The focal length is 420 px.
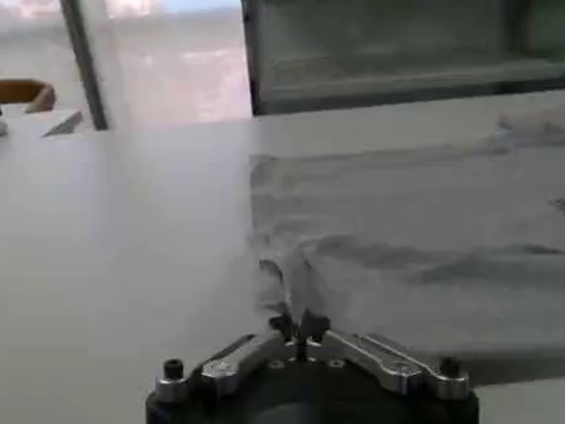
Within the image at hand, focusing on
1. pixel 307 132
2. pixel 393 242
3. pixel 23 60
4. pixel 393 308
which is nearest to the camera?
pixel 393 308

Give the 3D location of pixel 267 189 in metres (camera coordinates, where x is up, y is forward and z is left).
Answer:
(0.023, 0.420, 0.015)

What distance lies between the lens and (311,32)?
1492 mm

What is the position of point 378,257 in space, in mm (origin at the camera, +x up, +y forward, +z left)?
(-31, 288, -66)

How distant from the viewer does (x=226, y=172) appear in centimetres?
48.0

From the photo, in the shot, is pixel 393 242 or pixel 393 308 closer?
pixel 393 308

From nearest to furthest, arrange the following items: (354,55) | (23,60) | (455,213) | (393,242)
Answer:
(393,242), (455,213), (354,55), (23,60)

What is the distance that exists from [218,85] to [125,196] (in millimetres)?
1427

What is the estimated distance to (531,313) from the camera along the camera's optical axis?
0.790ft

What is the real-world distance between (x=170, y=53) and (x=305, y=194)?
5.014 feet

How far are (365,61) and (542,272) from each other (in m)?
1.297

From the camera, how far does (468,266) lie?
276mm

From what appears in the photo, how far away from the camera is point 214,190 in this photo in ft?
1.439

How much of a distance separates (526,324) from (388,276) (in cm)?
8.0

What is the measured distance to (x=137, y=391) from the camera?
214mm

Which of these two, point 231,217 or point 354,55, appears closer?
point 231,217

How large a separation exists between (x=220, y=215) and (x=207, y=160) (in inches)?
6.19

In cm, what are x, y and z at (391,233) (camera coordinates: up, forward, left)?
(-1.7, 33.2, -8.6)

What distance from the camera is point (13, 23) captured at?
5.429 feet

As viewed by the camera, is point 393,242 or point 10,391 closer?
point 10,391

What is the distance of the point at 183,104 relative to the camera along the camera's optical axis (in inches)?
70.85

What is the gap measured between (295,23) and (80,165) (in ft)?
3.783

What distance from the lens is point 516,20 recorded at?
4.855ft
